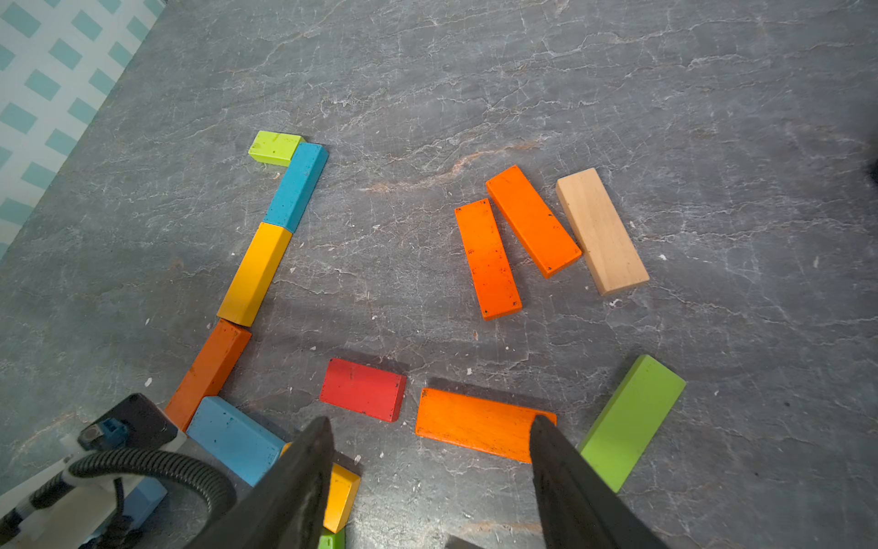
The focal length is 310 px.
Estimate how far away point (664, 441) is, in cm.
18.9
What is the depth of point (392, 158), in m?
0.312
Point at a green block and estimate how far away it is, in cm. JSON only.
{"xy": [638, 406], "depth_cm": 18.7}
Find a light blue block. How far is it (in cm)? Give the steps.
Position in the image: (297, 185)
Edge pixels: (279, 225), (316, 144)
Size in the image = sqrt((316 - 279)**2 + (225 - 144)**2) = 89 px
Physical size ~ 8.9 cm
Distance from the camera = focal length * physical size / size in the image = 310 * 8.9 / 89 = 31.0 cm
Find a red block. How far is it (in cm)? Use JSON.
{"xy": [364, 390], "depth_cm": 22.7}
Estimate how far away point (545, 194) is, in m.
0.261
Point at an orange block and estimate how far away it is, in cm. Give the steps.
Position in the image: (553, 250)
Edge pixels: (501, 173), (565, 267)
Size in the image = sqrt((565 - 501)**2 + (267 - 173)**2) = 114 px
Physical size ~ 9.0 cm
Distance from the camera = focal length * physical size / size in the image = 310 * 9.0 / 114 = 24.5 cm
